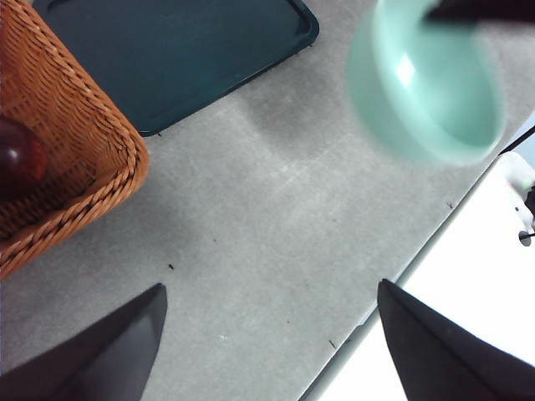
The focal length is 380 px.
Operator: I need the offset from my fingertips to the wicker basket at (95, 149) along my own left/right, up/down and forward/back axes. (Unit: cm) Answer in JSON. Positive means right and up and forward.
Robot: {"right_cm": -13.9, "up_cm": 0.4, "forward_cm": 18.6}
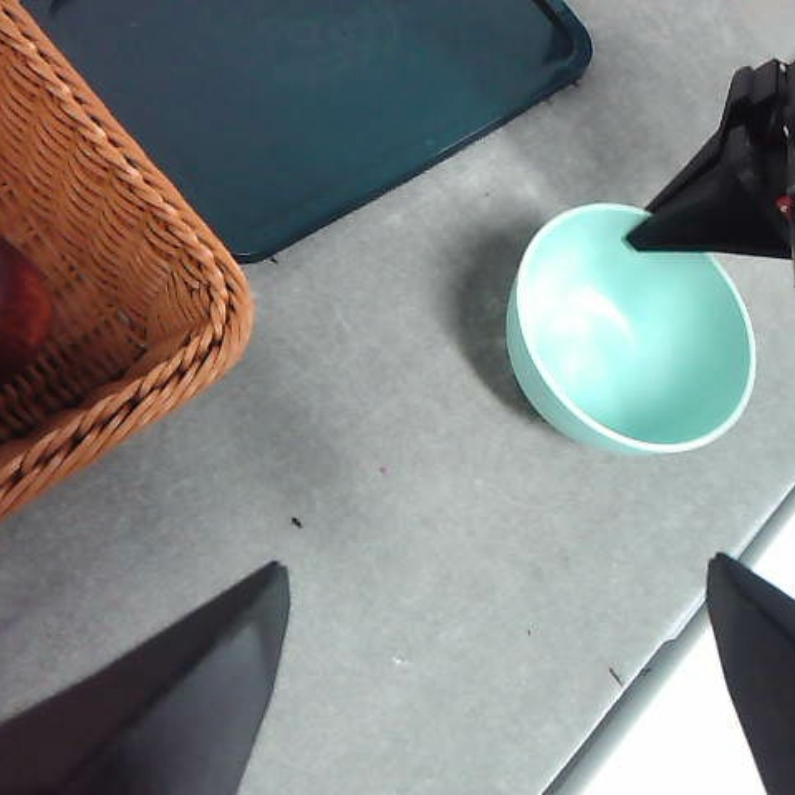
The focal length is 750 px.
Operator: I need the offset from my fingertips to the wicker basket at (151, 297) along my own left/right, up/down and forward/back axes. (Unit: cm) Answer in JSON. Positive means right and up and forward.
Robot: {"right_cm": -13.8, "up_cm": 0.5, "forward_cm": 18.6}
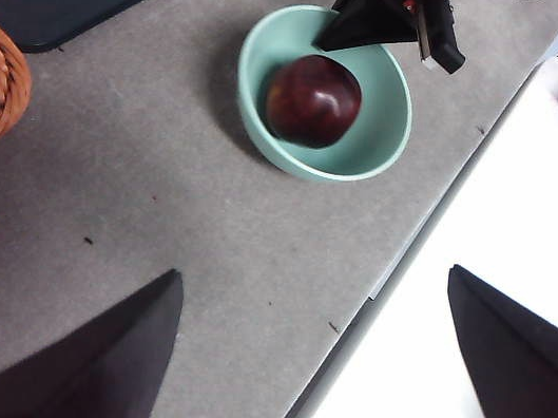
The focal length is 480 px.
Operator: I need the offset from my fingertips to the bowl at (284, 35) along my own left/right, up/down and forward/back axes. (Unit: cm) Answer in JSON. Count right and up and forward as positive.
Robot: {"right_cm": -2.4, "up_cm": 3.9, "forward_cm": 23.5}
